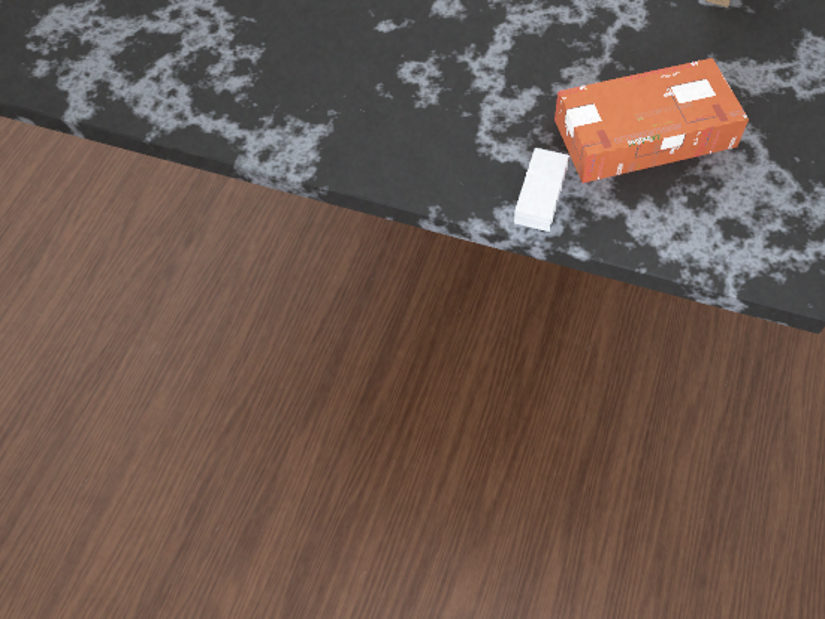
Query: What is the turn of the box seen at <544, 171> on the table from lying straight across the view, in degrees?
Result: Around 72°.
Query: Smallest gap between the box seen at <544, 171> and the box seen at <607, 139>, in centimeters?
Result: Around 1 cm.
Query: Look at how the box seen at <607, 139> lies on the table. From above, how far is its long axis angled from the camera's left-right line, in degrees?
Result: Around 14°.
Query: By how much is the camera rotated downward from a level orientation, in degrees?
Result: Around 61°.
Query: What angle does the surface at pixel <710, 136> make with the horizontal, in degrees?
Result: Around 90°.
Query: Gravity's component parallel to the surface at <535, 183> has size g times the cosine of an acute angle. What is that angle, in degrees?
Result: Around 90°.
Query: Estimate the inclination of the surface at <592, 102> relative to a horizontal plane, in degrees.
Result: Around 0°.
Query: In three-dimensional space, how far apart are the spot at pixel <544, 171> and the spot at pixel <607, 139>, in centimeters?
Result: Around 7 cm.
